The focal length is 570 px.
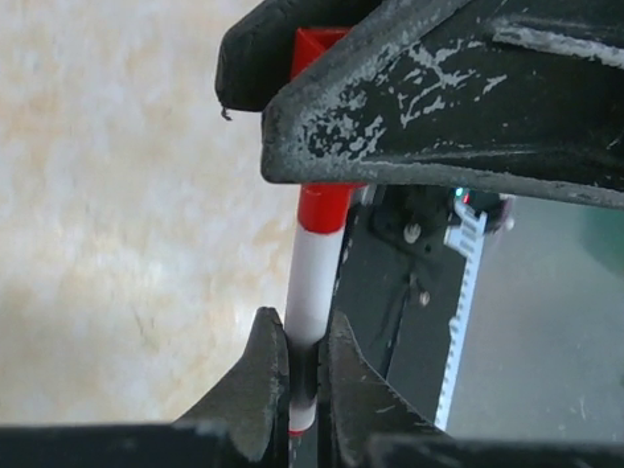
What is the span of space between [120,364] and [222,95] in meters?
0.279

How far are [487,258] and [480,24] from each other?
456 millimetres

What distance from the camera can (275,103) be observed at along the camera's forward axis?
0.242 feet

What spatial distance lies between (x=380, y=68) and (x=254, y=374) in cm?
5.8

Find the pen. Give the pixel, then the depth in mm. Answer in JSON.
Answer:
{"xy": [311, 280], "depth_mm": 115}

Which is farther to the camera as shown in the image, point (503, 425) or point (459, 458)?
point (503, 425)

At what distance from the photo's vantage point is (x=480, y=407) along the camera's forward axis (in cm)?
46.0

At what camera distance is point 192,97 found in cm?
40.1

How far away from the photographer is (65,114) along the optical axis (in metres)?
0.351

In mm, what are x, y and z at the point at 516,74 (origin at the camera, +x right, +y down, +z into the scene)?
(30, -23, 84)

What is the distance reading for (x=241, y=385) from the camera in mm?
96

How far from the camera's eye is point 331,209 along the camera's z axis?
10.3 centimetres

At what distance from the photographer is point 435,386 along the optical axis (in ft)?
1.436

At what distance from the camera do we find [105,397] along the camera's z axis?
321mm

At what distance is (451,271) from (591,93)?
394mm

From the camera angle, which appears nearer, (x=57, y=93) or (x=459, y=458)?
(x=459, y=458)

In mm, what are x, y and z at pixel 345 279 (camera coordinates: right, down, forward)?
(25, 34, 425)

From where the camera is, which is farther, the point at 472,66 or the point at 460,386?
the point at 460,386
